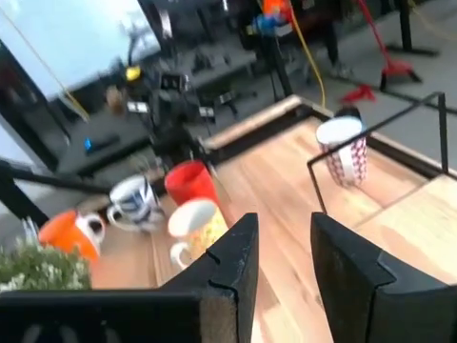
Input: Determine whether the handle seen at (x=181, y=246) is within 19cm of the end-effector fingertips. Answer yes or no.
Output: No
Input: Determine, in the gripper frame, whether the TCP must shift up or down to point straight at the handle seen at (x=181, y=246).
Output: Down
